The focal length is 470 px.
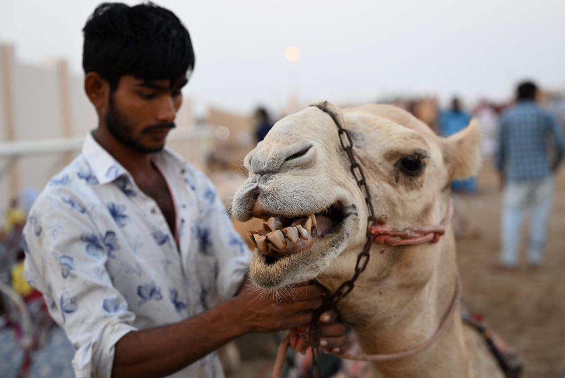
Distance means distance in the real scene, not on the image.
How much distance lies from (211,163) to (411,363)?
1385cm

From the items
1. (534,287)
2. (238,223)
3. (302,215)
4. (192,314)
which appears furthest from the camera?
(534,287)

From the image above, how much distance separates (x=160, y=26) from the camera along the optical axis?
1742 mm

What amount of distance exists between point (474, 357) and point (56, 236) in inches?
70.2

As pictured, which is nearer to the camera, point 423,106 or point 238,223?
point 238,223

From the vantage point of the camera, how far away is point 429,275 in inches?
62.6

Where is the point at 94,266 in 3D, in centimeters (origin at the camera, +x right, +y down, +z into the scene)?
(-59, 24, 146)

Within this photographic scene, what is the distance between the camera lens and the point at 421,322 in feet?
5.31

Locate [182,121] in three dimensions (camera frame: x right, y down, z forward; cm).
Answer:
(-269, -183, 1265)

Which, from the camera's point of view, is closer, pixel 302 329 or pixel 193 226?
pixel 302 329

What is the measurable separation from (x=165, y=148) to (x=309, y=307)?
1.02 meters

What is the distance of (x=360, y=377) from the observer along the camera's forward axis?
2266 mm

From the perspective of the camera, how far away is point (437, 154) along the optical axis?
1.73 meters

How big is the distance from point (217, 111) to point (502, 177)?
72.5 feet

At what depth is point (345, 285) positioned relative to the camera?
1391 millimetres

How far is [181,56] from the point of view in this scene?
177 cm

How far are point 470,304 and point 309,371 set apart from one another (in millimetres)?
3848

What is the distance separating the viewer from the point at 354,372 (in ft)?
7.57

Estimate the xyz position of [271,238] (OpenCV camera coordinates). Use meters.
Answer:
(-0.03, 0.12, 1.11)

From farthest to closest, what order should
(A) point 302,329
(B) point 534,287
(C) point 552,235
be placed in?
(C) point 552,235, (B) point 534,287, (A) point 302,329

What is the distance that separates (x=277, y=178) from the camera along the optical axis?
3.74 feet

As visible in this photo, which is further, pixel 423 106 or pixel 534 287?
pixel 423 106

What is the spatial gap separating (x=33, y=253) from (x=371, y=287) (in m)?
1.10
